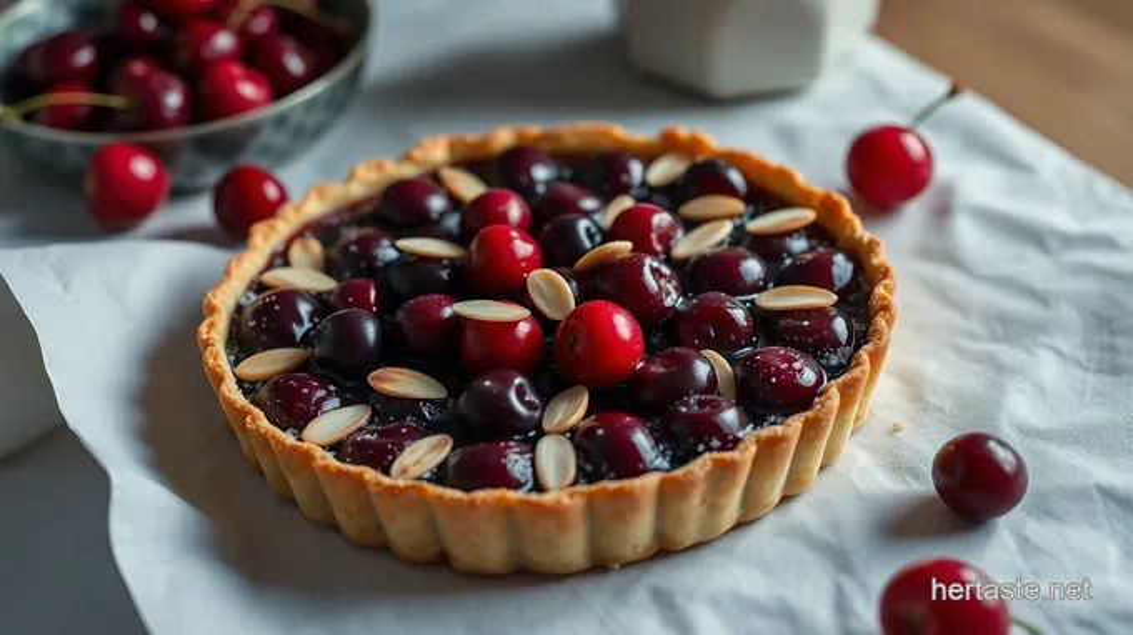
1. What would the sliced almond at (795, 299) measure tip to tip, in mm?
22
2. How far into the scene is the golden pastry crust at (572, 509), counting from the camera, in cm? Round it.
48
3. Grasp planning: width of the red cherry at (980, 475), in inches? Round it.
1
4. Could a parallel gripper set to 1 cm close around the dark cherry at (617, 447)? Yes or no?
no
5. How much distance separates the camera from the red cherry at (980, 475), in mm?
490
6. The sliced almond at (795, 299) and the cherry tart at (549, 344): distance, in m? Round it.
0.07
